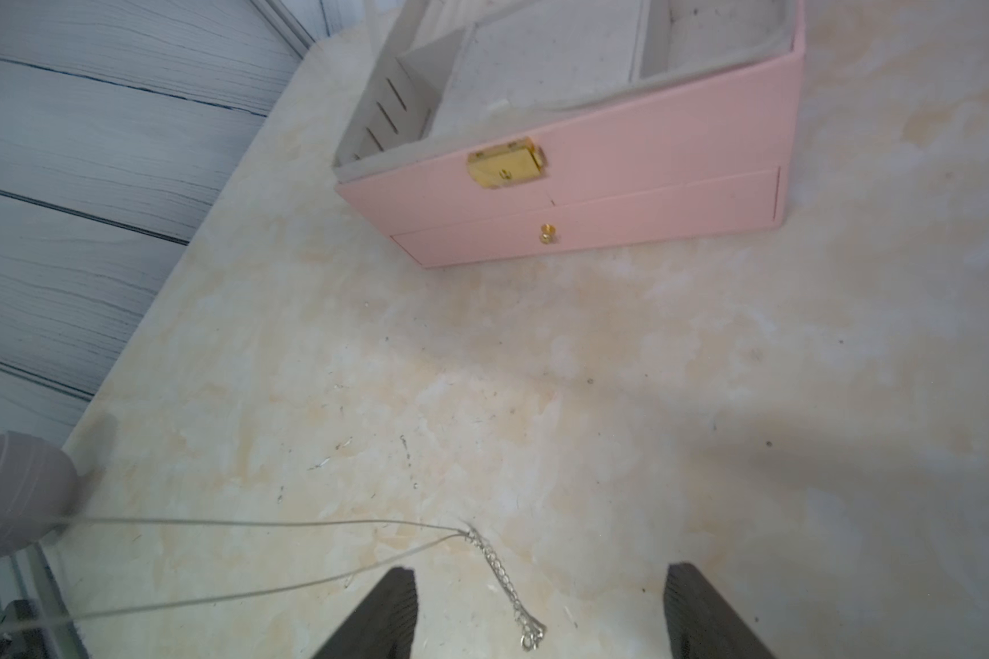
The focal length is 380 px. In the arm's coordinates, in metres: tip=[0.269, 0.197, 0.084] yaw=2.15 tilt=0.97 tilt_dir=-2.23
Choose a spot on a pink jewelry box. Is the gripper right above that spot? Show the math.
Pink jewelry box: pixel (589, 184)
Going straight down, the gripper lands at: (618, 559)
Gap right in the picture ≈ 0.010 m (measured in the arm's xy plane; from this camera angle, the point appears left of the landing spot)
Gap up in the picture ≈ 0.142 m
Picture right, in the arm's axes = (cos(yaw), sin(yaw)) = (cos(2.15), sin(2.15)) = (-0.547, 0.837)
Picture up, in the arm's axes = (-sin(yaw), cos(yaw)) = (-0.837, -0.547)
Move = gap right * picture right + gap up * picture up = 0.010 * (-0.547, 0.837) + 0.142 * (-0.837, -0.547) = (-0.124, -0.069) m
New position = tip + move = (0.269, 0.197) + (-0.124, -0.069) = (0.145, 0.128) m
Length of the move = sqrt((-0.124)^2 + (-0.069)^2) = 0.142 m
Lined up (within 0.02 m)? 0.142 >= 0.02, so no
